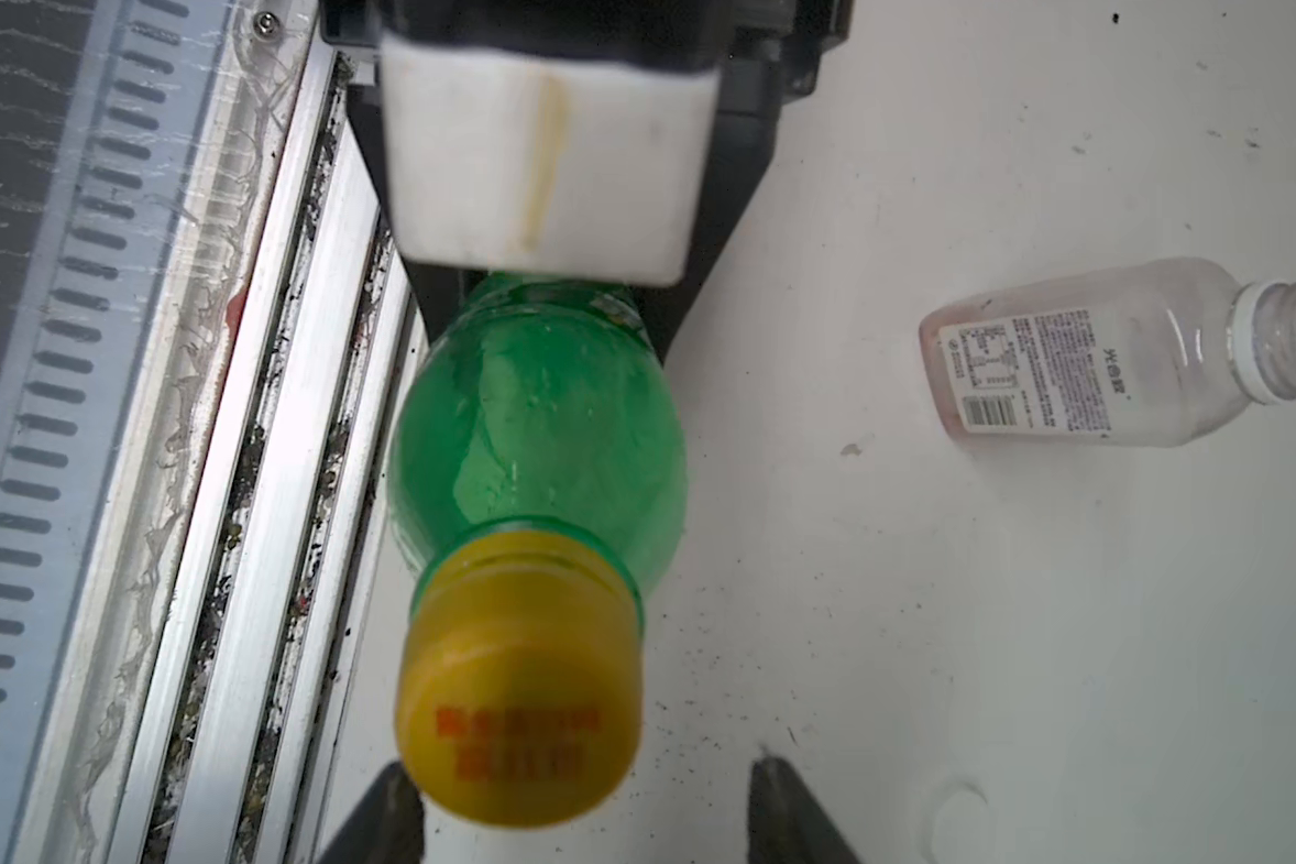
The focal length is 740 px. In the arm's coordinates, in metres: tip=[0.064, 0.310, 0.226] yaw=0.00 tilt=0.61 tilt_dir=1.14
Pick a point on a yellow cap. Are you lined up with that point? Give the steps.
Yellow cap: at (519, 707)
Spot straight below the gripper: (443, 553)
Offset right in the picture: about -0.012 m, ignoring height (the point only appears right of the landing spot because of the viewpoint)
Offset up in the picture: about 0.016 m, ignoring height (the point only appears below the landing spot because of the viewpoint)
Picture right, in the arm's axes = (cos(yaw), sin(yaw)) = (cos(0.00), sin(0.00)) = (1.000, 0.000)
Picture up, in the arm's axes = (-sin(yaw), cos(yaw)) = (0.000, 1.000)
Move = offset right * picture right + offset up * picture up = -0.012 * (1.000, 0.000) + 0.016 * (0.000, 1.000) = (-0.012, 0.016) m
Goal = tip + move = (0.064, 0.310) + (-0.012, 0.016) = (0.052, 0.326) m
Distance to move = sqrt((-0.012)^2 + 0.016^2) = 0.02000 m
Lined up (within 0.02 m)? 0.02000 >= 0.02, so no
